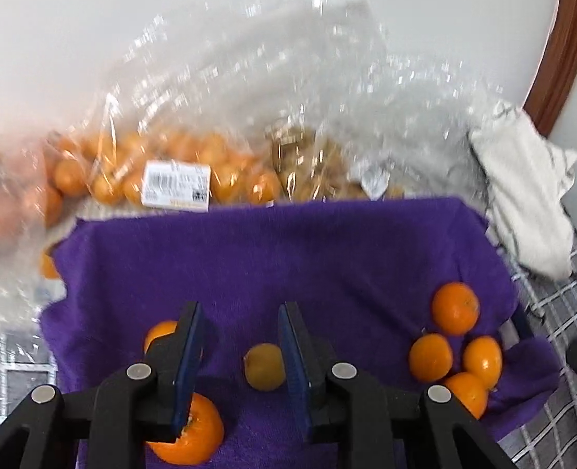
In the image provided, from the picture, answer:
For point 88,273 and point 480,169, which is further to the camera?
point 480,169

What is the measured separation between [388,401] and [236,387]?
128mm

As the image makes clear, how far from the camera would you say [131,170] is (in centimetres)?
24.2

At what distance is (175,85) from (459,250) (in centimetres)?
29.7

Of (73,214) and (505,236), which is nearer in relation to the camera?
(73,214)

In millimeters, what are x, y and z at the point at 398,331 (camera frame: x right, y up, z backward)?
(83, -71, -220)

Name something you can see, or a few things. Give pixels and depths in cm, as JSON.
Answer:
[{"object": "purple cloth", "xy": [298, 253], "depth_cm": 24.4}]

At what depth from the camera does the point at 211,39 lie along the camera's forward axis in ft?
0.766

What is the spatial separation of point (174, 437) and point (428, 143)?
0.380 metres

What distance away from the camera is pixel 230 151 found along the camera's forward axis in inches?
10.85

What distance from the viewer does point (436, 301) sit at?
0.225 meters

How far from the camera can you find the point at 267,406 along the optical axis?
173 millimetres

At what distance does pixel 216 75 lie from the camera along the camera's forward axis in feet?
0.838

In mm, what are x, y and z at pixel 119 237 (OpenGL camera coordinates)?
(-113, -2, -194)

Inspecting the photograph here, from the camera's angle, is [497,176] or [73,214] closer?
[73,214]

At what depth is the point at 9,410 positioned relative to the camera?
0.123 metres

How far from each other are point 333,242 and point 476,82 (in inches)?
9.35

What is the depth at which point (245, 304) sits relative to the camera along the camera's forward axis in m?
0.214
